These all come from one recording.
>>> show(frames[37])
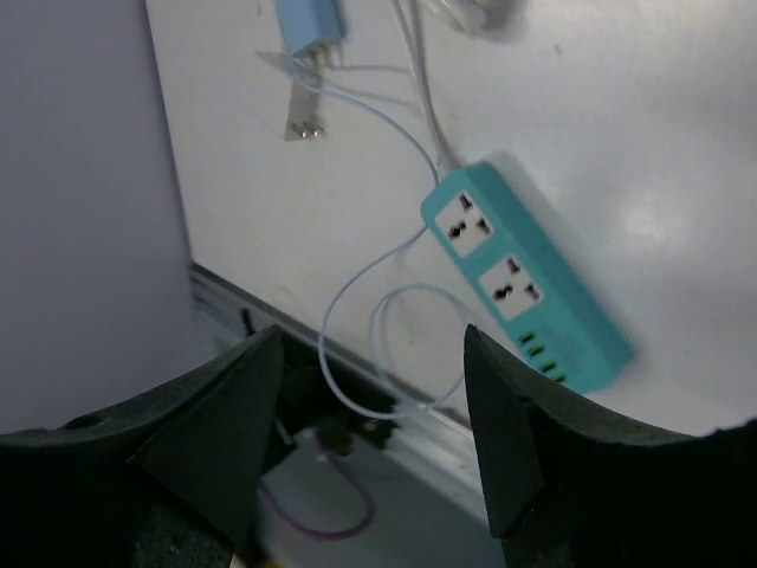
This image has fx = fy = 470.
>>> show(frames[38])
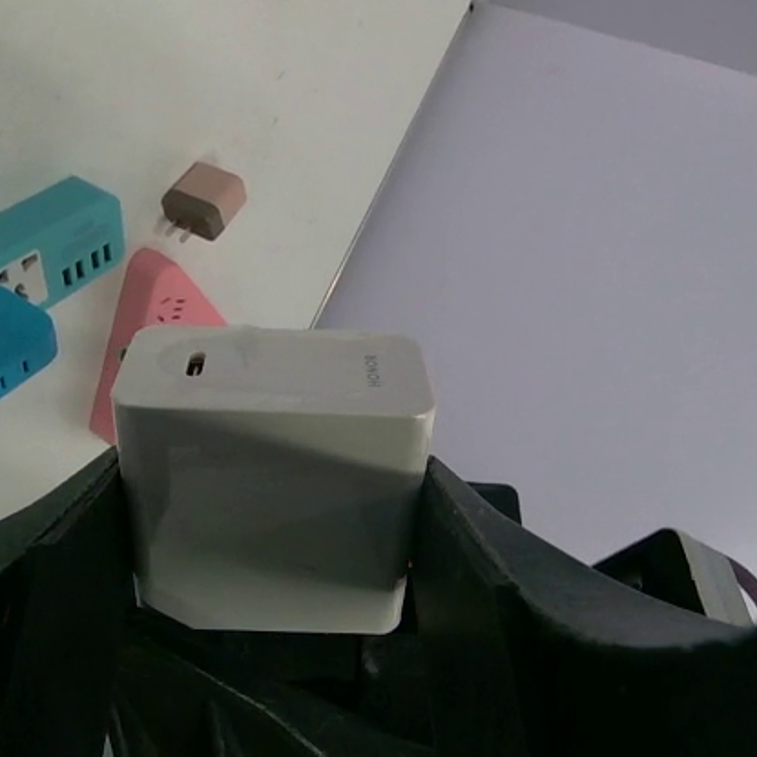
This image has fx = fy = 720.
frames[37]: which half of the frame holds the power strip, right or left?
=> Right
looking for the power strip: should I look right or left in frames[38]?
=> Left
